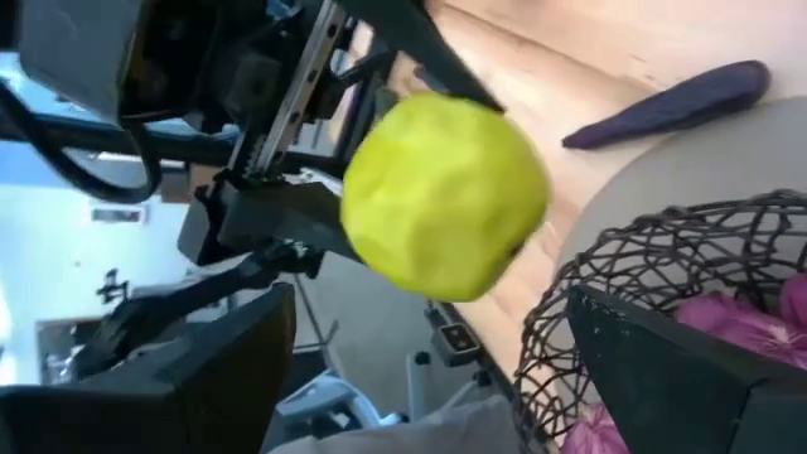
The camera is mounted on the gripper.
Question: How far sideways, vertically and forward or back is the purple eggplant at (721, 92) from the tool tip? Report lengths in inches. Answer in a sentence.
Answer: The purple eggplant is 8.8 in right, 1.8 in up and 8.5 in forward.

